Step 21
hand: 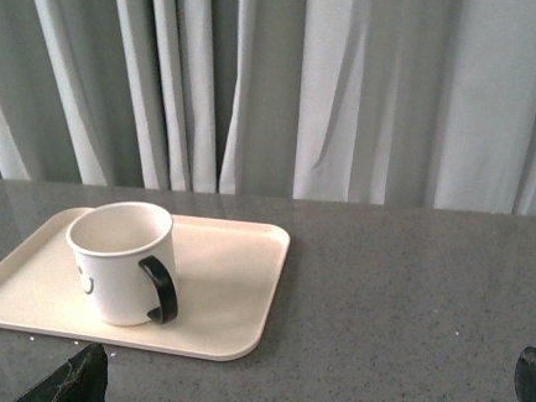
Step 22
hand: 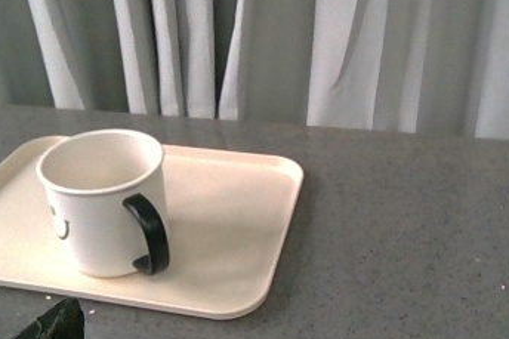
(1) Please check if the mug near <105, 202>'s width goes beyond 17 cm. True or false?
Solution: false
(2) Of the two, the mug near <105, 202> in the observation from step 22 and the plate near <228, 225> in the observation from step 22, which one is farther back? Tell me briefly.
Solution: That would be the plate.
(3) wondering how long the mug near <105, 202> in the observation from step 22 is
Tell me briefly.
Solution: It's about 12.2 cm long.
